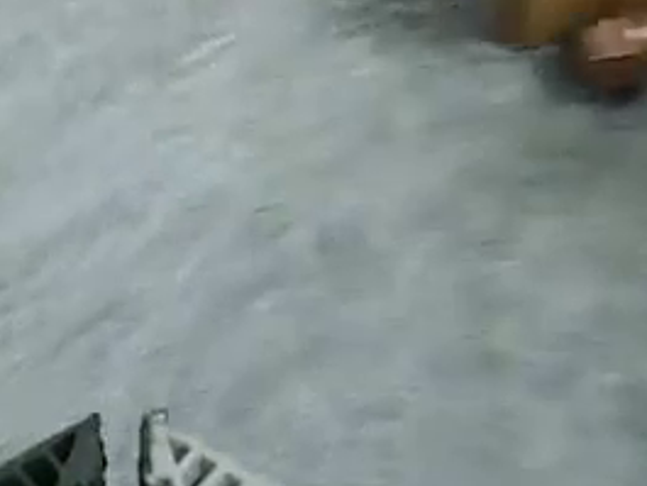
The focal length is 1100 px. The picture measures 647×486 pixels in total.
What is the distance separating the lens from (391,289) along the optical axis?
0.22 m

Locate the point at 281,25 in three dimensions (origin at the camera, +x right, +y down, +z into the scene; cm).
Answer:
(-1.0, -5.1, 26.3)

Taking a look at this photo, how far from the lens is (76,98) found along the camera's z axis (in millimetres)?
265

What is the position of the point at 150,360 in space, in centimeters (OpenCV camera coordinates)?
(-3.5, 2.4, 22.2)

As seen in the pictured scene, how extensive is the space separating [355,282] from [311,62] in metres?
0.06

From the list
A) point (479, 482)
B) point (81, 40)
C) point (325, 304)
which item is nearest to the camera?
point (479, 482)

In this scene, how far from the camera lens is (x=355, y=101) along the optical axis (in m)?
0.25

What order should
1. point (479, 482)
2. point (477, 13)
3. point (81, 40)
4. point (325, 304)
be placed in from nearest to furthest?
point (479, 482) < point (325, 304) < point (477, 13) < point (81, 40)

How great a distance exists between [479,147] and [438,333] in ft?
0.14

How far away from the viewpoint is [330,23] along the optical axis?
0.26m

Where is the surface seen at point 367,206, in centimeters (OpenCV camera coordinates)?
(0.9, -0.8, 23.1)

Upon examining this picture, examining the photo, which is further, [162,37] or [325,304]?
[162,37]

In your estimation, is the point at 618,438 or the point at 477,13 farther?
the point at 477,13

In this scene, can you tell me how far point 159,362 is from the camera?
221 millimetres

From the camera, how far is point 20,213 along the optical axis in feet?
0.82

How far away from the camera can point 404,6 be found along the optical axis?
25.9 centimetres

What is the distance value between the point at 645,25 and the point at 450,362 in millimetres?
76

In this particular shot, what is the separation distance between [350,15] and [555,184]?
2.64 inches

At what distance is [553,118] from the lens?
0.767ft

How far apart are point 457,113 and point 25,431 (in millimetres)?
112

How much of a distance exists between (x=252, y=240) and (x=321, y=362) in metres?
0.03

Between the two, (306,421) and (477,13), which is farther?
(477,13)

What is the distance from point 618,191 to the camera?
0.22m
